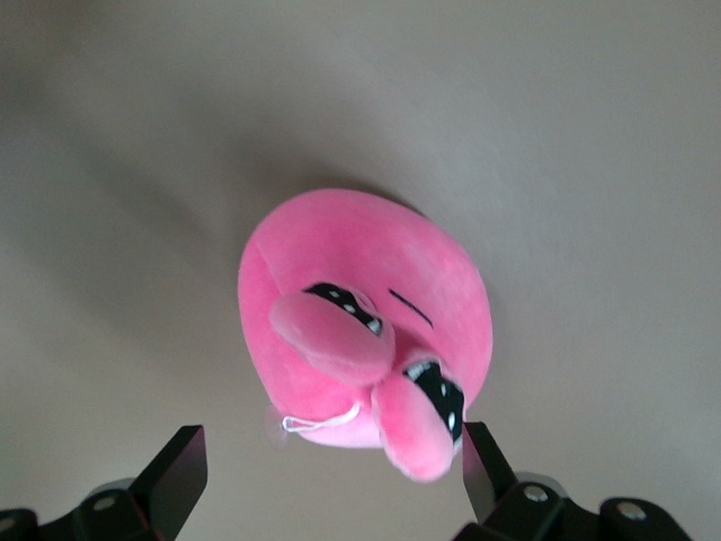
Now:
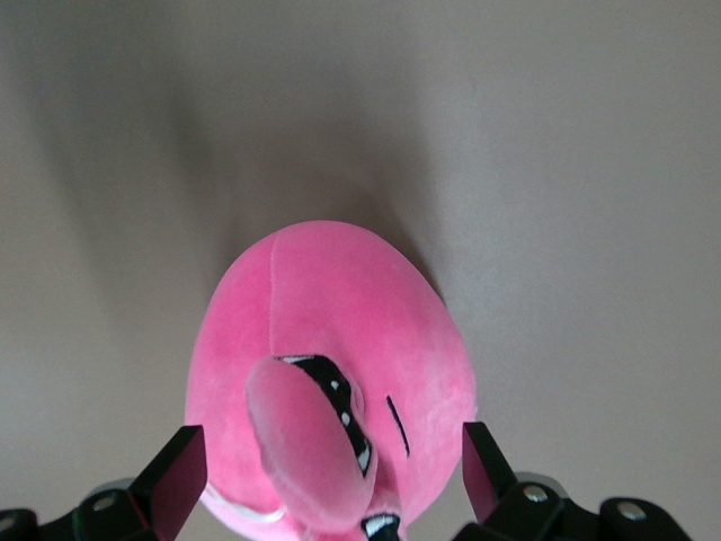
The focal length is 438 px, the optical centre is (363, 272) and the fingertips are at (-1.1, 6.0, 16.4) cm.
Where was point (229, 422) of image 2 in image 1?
[288, 367]
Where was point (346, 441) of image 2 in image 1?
[354, 320]
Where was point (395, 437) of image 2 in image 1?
[412, 316]
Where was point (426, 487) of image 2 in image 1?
[467, 344]
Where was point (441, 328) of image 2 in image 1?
[407, 224]
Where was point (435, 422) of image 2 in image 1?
[442, 293]
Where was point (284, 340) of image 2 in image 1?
[290, 288]
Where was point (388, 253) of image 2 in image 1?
[339, 195]
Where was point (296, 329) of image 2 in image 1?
[295, 278]
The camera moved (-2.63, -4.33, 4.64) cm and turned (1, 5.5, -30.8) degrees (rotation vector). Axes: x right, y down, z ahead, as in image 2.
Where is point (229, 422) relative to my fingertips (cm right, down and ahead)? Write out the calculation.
Match in image 1: (288, 367)
Lens distortion: small
With the camera's turn undone = (288, 367) rotated by (-1, -5.5, 30.8) degrees = (204, 313)
Disparity in y = 313 − 422 = -109 px
Pixels from centre = 313 − 272 = 41 px
Depth = (focal length × move down − pixels from centre × move ahead) / disparity = (438 × (-4.33) − 41 × 4.64) / (-109) = (-1896.54 − 190.24) / (-109) = -2086.78 / (-109) = 19.1 cm
Right of the camera = (x − centre x) × depth / focal length = (229 − 363) × 19.1 / 438 = -5.8 cm
Down from the camera = (y − centre y) × depth / focal length = (422 − 272) × 19.1 / 438 = 6.5 cm
From the fingertips = (right, down, depth) − fingertips = (-5.8, 6.5, 19.1) − (-1.1, 6.0, 16.4) = (-4.7, 0.5, 2.7) cm
Between the fingers? no
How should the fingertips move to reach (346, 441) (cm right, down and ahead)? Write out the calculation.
Match in image 1: (354, 320)
Lens distortion: small
With the camera's turn undone = (354, 320) rotated by (-1, -5.5, 30.8) degrees = (288, 305)
Disparity in y = 305 − 441 = -136 px
Pixels from centre = 305 − 272 = 33 px
Depth = (focal length × move down − pixels from centre × move ahead) / disparity = (438 × (-4.33) − 33 × 4.64) / (-136) = (-1896.54 − 153.12) / (-136) = -2049.66 / (-136) = 15.1 cm
Right of the camera = (x − centre x) × depth / focal length = (346 − 363) × 15.1 / 438 = -0.6 cm
Down from the camera = (y − centre y) × depth / focal length = (441 − 272) × 15.1 / 438 = 5.8 cm
From the fingertips = (right, down, depth) − fingertips = (-0.6, 5.8, 15.1) − (-1.1, 6.0, 16.4) = (0.5, -0.2, -1.3) cm
Between the fingers? yes
